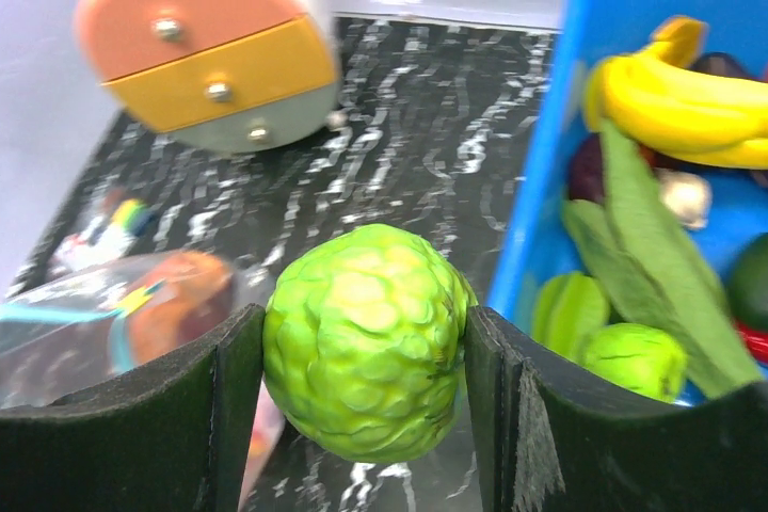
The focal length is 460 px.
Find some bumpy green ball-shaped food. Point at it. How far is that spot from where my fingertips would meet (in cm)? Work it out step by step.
Where the fingertips would meet: pixel (368, 314), depth ≈ 14.9 cm
Bumpy green ball-shaped food: pixel (369, 303), depth ≈ 12.2 cm
Ahead = object depth − fingertip depth = 12.2 − 14.9 = -2.7 cm
Right of the fingertips ≈ 0.2 cm
Down from the fingertips ≈ -0.6 cm
Straight-line distance = √(ahead² + right² + down²) = √((-2.7)² + 0.2² + (-0.6)²) = 2.8 cm
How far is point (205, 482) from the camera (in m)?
0.092
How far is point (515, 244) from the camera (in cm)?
33.2
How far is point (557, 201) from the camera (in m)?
0.407
